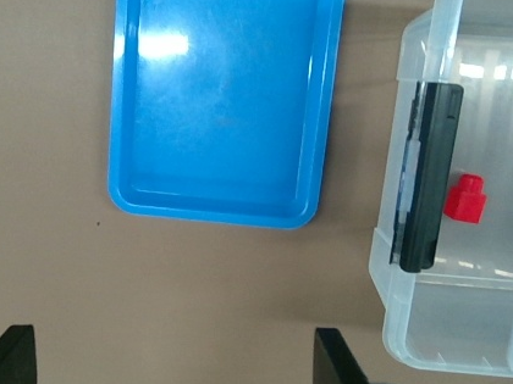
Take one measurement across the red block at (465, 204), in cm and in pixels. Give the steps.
True size ≈ 5.9 cm
Edge pixels: (460, 221), (474, 174)
Size in the image = sqrt((474 - 460)^2 + (221 - 174)^2) = 49 px
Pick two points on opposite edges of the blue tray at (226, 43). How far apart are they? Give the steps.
True size ≈ 26.3 cm
Edge pixels: (114, 76), (331, 89)
Size in the image = sqrt((331 - 114)^2 + (89 - 76)^2) = 217 px
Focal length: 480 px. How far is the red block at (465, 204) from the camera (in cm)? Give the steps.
Distance = focal length * true size / size in the image = 480 * 5.9 / 49 = 57.8 cm
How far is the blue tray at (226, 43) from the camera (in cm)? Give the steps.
Distance = focal length * true size / size in the image = 480 * 26.3 / 217 = 58.2 cm
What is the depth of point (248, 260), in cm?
63.7
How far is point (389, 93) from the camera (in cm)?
58.5
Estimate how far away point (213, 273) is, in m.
0.644
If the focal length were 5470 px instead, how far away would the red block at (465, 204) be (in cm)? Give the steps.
Distance = focal length * true size / size in the image = 5470 * 5.9 / 49 = 658.6 cm
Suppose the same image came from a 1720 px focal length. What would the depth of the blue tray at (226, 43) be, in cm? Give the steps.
Distance = focal length * true size / size in the image = 1720 * 26.3 / 217 = 208.5 cm
